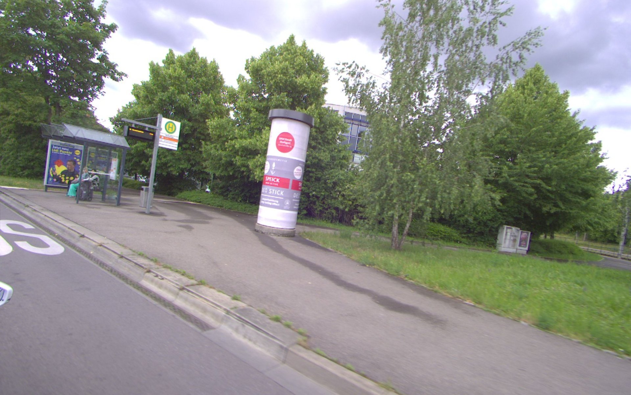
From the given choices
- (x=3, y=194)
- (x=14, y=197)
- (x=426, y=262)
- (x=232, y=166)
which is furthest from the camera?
(x=232, y=166)

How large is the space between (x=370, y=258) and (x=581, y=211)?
18.2 metres

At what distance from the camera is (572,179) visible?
18300 millimetres

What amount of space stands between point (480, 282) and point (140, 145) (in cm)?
2376

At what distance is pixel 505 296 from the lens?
20.5 ft

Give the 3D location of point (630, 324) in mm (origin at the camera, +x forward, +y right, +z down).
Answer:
(5269, 5098, 1842)

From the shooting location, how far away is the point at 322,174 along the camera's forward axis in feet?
64.6

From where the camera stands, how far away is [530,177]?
61.7 ft

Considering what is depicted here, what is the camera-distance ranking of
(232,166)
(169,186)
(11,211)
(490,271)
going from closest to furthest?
(490,271) < (11,211) < (232,166) < (169,186)

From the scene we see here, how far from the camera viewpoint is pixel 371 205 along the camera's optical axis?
36.5ft

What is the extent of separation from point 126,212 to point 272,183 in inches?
204

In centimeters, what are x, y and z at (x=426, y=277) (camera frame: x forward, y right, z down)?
(718, 242, 151)

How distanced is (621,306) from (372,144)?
8263mm

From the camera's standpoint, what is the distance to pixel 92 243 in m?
6.31

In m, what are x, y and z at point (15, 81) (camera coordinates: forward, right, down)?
(15.75, -14.64, -5.81)

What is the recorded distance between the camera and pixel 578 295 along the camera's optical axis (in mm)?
6275

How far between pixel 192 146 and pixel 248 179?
23.5 ft

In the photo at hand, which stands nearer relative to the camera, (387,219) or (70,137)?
(387,219)

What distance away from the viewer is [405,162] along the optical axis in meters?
10.0

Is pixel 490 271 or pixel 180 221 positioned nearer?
pixel 490 271

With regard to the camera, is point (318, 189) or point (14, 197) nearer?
point (14, 197)

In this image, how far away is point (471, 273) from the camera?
7319 mm

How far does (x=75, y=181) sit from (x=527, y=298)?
16.5m
